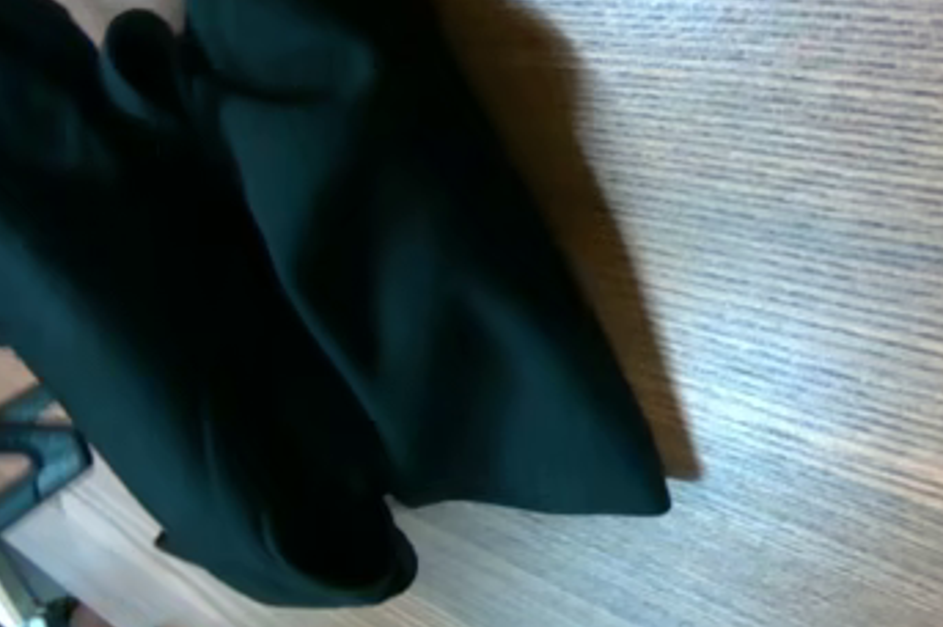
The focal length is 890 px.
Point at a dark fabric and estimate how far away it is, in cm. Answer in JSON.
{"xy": [292, 281], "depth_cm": 18.7}
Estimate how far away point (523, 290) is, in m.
0.19
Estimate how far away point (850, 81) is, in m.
0.15
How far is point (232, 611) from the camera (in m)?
0.52
